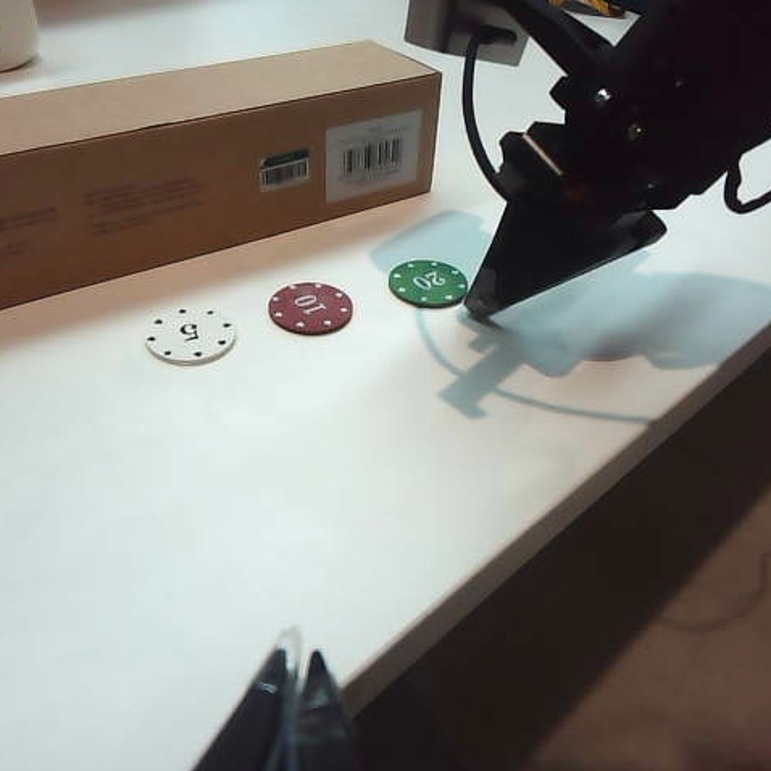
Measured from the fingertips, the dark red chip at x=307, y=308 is 246 mm away.
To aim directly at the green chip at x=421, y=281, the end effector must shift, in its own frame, down.
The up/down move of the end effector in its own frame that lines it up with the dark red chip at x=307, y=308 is 49 mm down.
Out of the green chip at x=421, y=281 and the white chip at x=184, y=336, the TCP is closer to the white chip.
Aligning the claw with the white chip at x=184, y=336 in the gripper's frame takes 70 mm left and 53 mm down.
